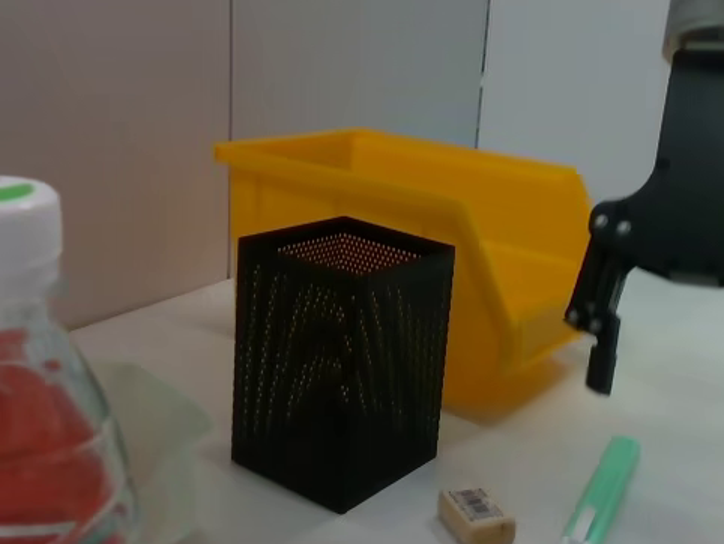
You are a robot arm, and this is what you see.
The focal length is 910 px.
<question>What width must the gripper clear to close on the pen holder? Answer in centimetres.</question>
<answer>9.7 centimeters</answer>
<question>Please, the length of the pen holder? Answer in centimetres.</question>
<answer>14.0 centimeters</answer>
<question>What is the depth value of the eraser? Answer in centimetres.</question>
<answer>38.5 centimeters</answer>
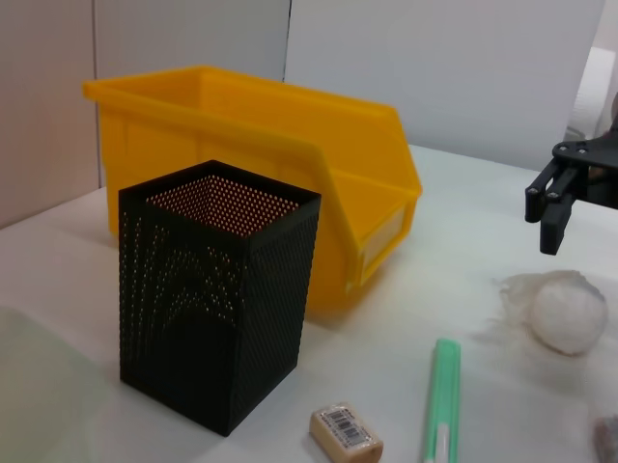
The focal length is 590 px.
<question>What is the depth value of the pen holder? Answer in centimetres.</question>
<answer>26.1 centimeters</answer>
